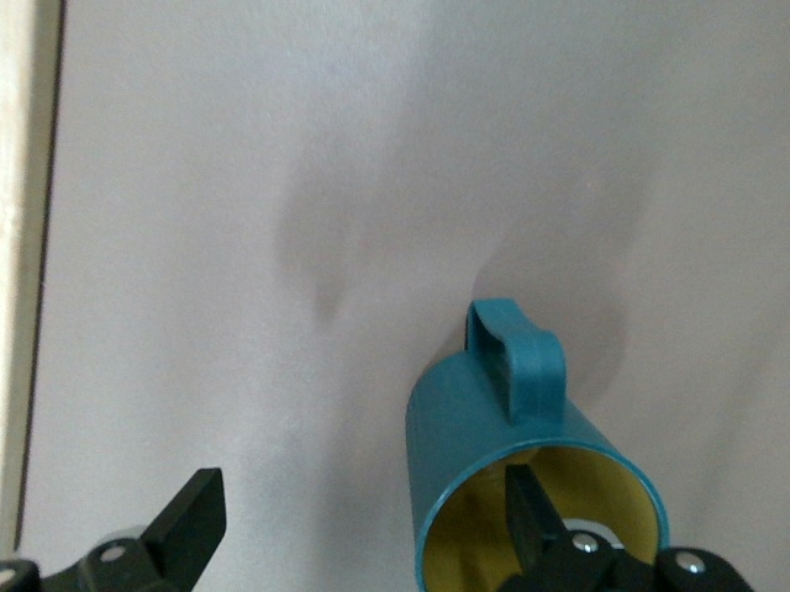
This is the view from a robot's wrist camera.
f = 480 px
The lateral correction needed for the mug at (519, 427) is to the right.
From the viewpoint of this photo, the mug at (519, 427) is fifteen centimetres away.
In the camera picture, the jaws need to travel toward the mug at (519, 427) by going up.
